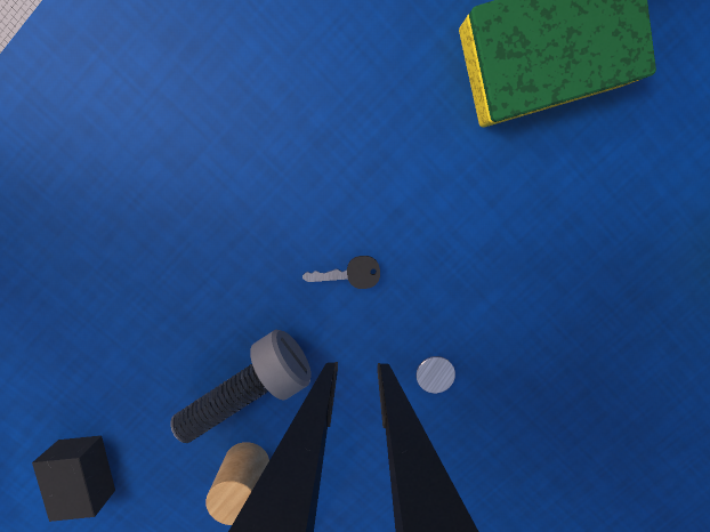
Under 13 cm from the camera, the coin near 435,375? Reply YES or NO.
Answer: NO
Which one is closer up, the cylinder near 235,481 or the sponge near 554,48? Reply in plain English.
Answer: Weighing the cylinder near 235,481 against the sponge near 554,48 for camera distance, the nearer is the sponge.
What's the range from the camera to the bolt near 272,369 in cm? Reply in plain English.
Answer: Along the camera's viewing axis, the bolt near 272,369 is 21.2 cm out.
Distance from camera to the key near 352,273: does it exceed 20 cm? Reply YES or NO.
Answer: YES
